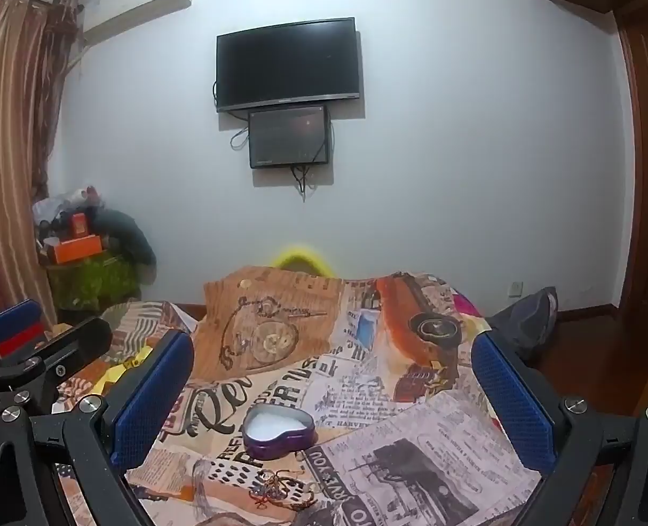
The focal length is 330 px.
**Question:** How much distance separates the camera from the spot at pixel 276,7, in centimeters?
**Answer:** 136.2

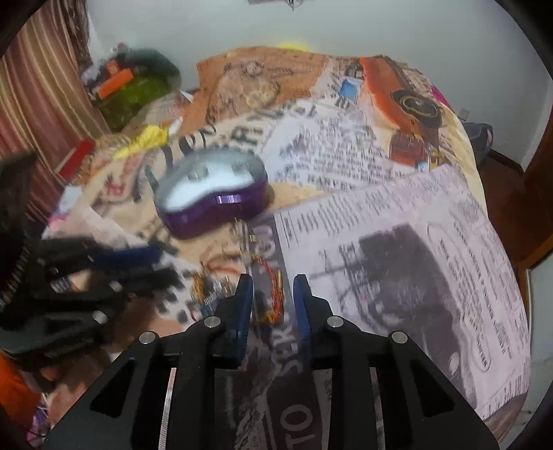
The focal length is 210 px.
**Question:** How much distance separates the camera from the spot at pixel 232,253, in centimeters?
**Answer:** 16.4

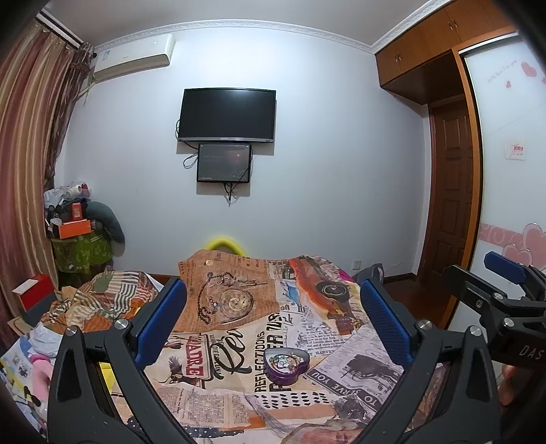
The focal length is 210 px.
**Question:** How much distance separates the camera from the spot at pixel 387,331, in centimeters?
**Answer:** 8.1

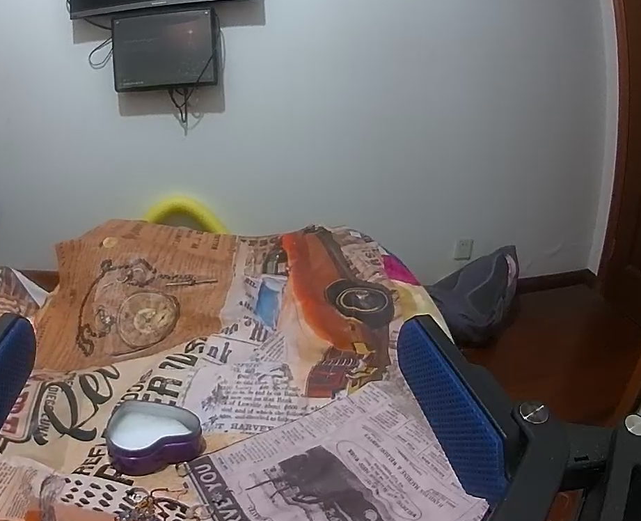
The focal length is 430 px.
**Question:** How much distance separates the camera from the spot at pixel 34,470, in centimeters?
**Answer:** 32.4

